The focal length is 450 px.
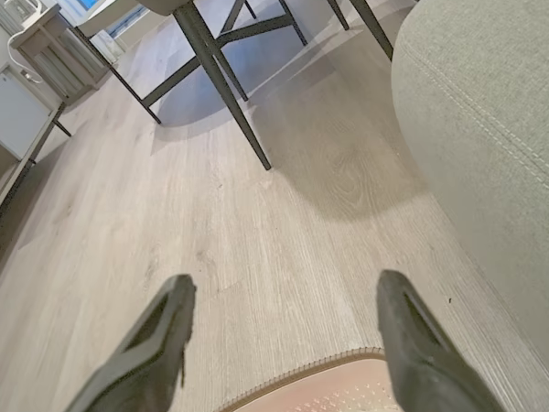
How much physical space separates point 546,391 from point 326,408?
9.44 inches

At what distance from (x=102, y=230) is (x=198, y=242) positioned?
1.816ft

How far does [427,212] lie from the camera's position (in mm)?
733

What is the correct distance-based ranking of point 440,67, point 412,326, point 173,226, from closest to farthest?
point 412,326 → point 440,67 → point 173,226

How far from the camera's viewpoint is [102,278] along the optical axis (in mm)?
1265

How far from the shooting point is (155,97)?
1.731 metres

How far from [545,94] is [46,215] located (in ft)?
6.741

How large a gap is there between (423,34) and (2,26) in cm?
373.2

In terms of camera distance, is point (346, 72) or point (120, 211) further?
point (120, 211)

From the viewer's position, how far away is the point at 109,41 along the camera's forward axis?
11.025 feet

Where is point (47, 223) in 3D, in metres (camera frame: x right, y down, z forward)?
(-0.949, 0.074, 1.883)

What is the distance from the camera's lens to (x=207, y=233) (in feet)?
3.598

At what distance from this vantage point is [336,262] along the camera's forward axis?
2.574 ft

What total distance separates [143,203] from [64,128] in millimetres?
1662

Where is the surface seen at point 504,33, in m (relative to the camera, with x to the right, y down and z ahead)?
(0.173, -0.130, 0.334)

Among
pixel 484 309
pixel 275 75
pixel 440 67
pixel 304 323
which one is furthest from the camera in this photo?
pixel 275 75

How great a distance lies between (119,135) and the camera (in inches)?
83.78

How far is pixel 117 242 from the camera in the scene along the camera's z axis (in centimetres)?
136.4

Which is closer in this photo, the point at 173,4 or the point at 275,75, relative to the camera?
the point at 173,4

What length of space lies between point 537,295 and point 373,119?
0.754 metres

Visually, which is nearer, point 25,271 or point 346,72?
point 346,72

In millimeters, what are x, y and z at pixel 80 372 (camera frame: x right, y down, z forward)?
(-444, 379, 1025)

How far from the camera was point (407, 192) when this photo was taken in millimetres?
795
